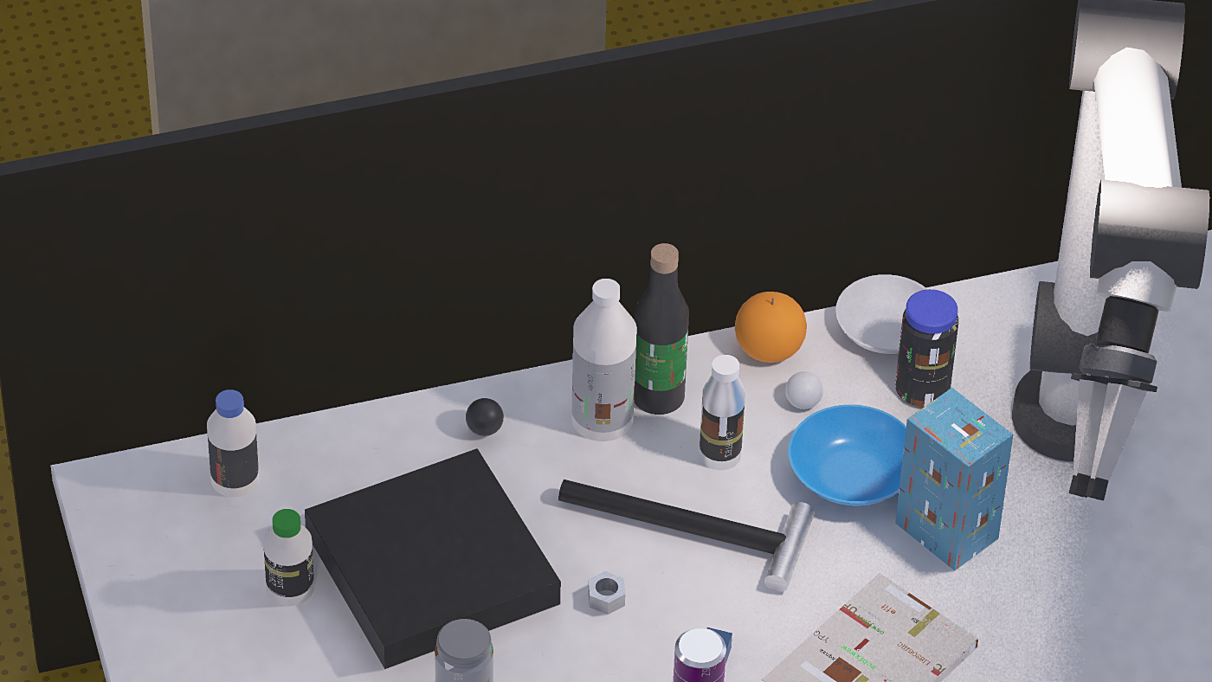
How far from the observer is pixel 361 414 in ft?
15.067

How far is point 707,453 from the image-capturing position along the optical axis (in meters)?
4.534

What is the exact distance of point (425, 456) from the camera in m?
4.551

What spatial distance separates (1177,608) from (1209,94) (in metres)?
0.981

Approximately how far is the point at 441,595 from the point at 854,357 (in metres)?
0.608

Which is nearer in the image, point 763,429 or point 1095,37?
point 1095,37

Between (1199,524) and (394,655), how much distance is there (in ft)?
2.980

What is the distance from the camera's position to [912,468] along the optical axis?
4.414 meters

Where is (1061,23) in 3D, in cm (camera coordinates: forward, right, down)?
(500.9, 56.0, -39.0)

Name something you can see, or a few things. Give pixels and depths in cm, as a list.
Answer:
- bowl (849, 453): 456.2 cm
- bottle (603, 366): 448.1 cm

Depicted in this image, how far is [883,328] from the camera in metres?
4.694

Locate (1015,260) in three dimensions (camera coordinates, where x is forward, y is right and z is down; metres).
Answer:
(5.307, 0.534, -0.105)

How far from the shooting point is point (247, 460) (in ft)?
14.658

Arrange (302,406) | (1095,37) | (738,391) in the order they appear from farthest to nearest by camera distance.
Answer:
1. (302,406)
2. (738,391)
3. (1095,37)

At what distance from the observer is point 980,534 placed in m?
4.446

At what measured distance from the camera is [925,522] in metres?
4.448

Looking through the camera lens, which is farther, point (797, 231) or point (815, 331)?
point (797, 231)

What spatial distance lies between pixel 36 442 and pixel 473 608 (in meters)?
0.886
